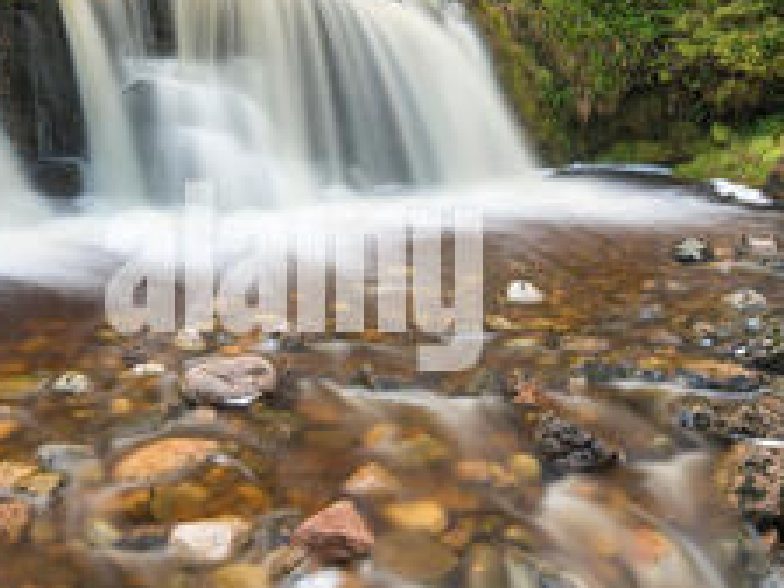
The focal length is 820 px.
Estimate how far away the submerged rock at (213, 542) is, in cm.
297.9
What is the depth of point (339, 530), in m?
2.94
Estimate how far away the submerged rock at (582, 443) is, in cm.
347.7
